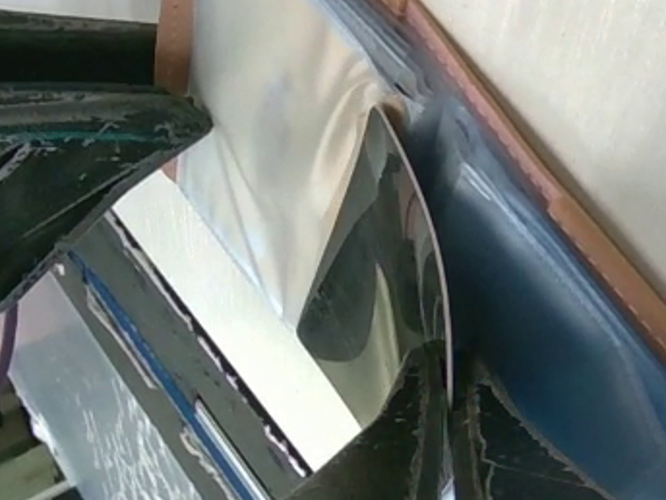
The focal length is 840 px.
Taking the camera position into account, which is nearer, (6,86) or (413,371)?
(413,371)

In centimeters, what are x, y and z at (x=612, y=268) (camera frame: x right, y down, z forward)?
(4.0, 0.3, 11.4)

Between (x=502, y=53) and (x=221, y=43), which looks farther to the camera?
(x=221, y=43)

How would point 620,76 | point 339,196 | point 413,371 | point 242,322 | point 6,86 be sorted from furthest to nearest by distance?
point 242,322, point 6,86, point 339,196, point 413,371, point 620,76

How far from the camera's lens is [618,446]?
0.387ft

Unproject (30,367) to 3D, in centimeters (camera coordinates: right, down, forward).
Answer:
(-24.0, 9.5, 71.6)

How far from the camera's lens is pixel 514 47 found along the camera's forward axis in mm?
120

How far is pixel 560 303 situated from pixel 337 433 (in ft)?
0.417

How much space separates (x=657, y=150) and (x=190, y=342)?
24.5cm

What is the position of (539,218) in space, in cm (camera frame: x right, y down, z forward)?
(3.1, -0.5, 12.1)

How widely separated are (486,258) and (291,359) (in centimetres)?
12.3

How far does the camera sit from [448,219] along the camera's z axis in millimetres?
136

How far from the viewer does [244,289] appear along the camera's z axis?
25.5 cm

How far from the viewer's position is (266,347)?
0.258 meters

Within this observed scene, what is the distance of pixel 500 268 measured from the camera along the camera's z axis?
0.128 m

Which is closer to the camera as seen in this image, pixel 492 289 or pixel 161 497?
pixel 492 289

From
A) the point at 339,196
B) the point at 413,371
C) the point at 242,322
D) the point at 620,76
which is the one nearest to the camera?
the point at 620,76

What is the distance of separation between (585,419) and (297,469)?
16.8 cm

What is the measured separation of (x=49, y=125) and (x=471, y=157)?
3.79 inches

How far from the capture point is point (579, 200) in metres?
0.119

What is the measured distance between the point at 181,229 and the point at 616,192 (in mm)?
193

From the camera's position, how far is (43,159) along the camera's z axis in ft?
0.629

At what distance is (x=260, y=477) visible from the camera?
0.312 metres
